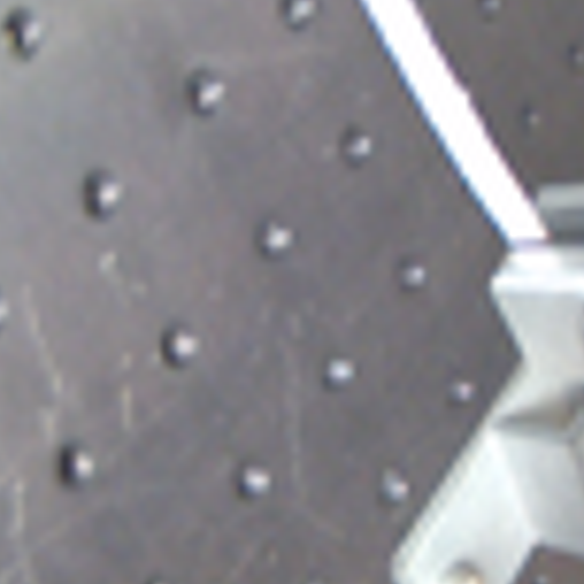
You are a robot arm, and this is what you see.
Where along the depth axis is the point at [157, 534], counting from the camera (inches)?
around 5.8in
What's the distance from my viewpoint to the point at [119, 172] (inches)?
around 5.7in
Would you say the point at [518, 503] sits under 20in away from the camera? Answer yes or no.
yes
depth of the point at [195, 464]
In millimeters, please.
around 153mm
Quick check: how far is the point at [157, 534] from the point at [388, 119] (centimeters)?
around 8.2cm
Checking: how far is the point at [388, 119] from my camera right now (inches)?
around 7.0in
